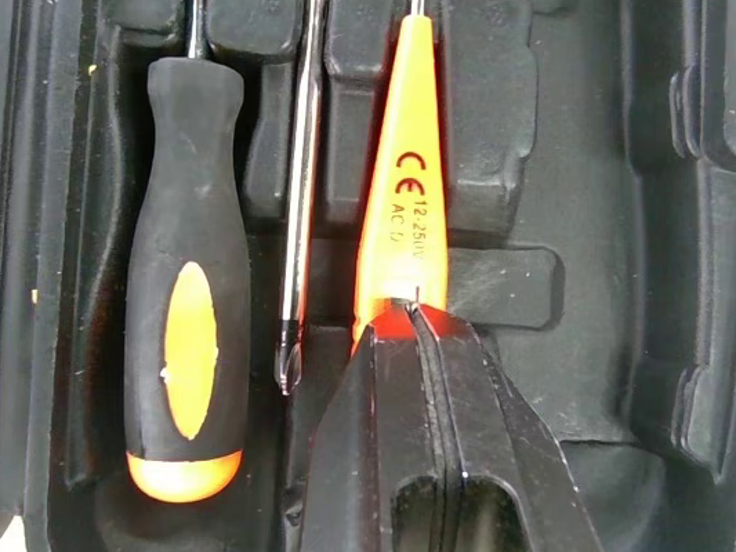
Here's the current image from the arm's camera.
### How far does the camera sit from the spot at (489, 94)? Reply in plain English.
The spot at (489, 94) sits about 0.109m away.

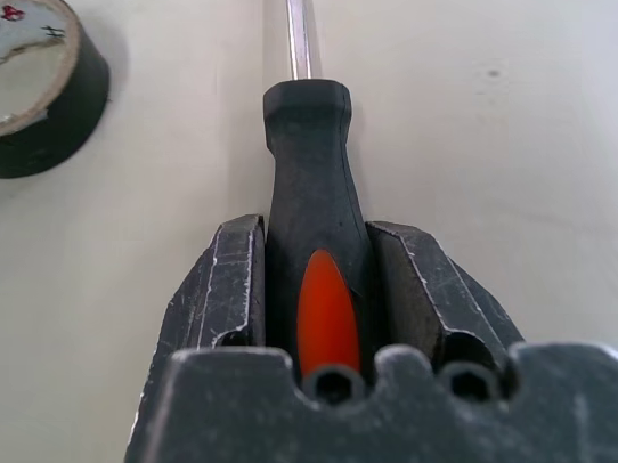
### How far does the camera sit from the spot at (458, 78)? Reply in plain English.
The spot at (458, 78) sits about 0.127m away.

